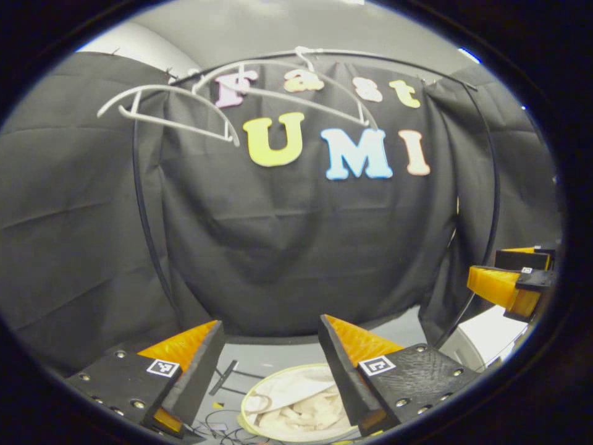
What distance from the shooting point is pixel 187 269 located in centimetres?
91.9

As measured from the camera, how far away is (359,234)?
920mm

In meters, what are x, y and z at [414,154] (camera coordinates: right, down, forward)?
(0.630, -0.394, 0.838)

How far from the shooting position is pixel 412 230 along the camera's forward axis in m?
0.92

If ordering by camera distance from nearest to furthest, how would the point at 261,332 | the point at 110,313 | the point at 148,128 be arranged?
the point at 110,313 → the point at 148,128 → the point at 261,332

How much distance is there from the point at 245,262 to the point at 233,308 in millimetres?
362

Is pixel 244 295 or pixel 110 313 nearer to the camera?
pixel 110 313

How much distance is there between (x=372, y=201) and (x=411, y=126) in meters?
0.54

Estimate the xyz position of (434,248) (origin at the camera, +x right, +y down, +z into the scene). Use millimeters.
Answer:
(796, 161, 917)

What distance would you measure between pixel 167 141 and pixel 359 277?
1.32 meters

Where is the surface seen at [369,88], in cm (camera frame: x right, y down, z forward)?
(44.9, -84.4, 80.8)

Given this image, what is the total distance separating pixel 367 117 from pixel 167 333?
5.685 ft

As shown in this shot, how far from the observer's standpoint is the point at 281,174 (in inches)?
35.36

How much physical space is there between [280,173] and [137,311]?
41.76 inches

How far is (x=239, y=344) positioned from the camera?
1045mm

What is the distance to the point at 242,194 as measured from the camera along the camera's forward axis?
89.0 cm

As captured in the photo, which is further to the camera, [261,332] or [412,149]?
[261,332]

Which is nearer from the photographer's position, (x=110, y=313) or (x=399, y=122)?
(x=110, y=313)

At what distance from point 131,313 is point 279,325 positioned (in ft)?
2.79

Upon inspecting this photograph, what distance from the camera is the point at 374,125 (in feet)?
2.77

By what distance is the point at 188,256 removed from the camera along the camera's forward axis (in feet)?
2.97

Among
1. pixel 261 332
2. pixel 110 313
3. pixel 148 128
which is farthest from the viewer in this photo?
pixel 261 332

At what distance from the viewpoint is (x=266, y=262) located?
0.93 metres
